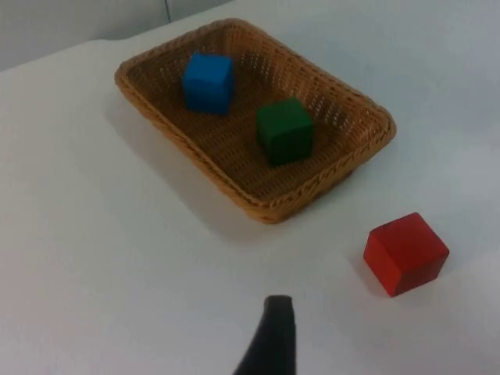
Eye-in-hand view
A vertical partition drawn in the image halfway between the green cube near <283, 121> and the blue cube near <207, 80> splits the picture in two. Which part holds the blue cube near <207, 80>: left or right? left
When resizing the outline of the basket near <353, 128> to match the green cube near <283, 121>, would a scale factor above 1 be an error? yes
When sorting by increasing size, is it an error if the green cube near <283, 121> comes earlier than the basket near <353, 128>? no
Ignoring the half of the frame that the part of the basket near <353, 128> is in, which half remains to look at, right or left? left
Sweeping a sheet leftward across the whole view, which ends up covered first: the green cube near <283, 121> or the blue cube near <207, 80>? the green cube
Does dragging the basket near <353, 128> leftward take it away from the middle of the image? no
